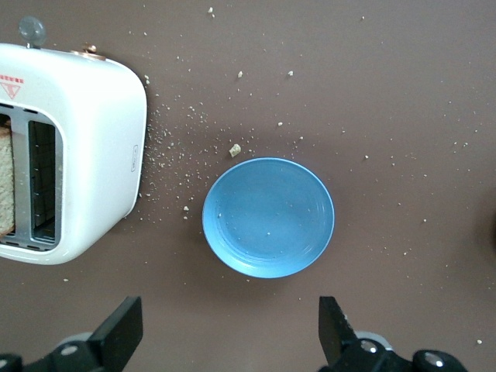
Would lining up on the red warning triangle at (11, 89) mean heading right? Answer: Nope
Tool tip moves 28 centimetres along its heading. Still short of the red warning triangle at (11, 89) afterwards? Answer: Nope
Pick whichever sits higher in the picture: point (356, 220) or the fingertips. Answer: Point (356, 220)
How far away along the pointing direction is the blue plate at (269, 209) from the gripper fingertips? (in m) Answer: 0.299
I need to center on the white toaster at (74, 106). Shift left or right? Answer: left
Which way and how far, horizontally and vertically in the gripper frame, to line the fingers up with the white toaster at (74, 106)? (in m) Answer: left 0.150, then up 0.128
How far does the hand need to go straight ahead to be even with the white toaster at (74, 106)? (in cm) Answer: 11.8
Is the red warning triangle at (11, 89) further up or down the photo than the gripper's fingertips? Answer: Up
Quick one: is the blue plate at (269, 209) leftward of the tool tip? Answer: Nope
